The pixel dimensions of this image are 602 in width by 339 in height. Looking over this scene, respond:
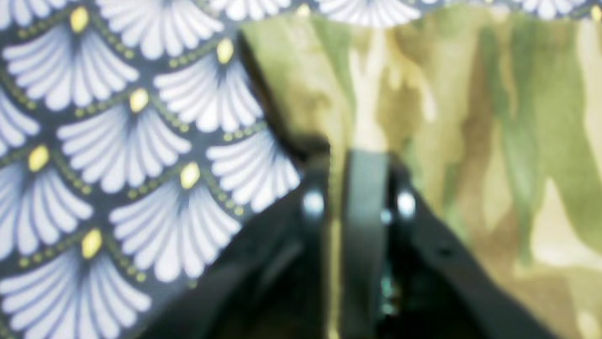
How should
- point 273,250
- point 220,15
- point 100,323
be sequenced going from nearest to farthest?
point 273,250 < point 100,323 < point 220,15

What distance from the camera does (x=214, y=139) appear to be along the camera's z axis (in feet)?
0.478

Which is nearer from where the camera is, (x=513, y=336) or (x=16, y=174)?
(x=513, y=336)

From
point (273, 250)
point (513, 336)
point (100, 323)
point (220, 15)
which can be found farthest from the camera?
point (220, 15)

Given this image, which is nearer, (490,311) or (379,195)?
(490,311)

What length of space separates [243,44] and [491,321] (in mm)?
123

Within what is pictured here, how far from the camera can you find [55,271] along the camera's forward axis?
0.131 m

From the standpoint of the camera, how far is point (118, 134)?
0.483 feet

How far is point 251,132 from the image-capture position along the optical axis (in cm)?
14.7

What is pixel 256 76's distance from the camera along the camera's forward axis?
0.506 ft

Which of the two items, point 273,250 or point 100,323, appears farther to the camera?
point 100,323

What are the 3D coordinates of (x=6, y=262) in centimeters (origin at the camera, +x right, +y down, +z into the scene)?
(-8.1, 2.6, 13.2)

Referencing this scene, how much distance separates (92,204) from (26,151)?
2.7 cm

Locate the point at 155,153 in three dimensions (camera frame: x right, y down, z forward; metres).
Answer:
(-0.043, -0.004, 0.145)

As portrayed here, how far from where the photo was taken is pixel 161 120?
5.84 inches

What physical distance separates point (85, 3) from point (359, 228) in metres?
0.123

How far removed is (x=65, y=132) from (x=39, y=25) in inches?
1.53

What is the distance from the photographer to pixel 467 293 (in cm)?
7.1

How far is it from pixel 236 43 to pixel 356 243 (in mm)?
88

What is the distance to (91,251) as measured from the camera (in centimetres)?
13.3

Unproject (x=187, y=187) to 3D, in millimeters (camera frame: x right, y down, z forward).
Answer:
(-33, 6, 140)

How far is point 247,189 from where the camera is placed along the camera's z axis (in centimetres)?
14.0

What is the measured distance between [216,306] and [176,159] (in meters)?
0.079
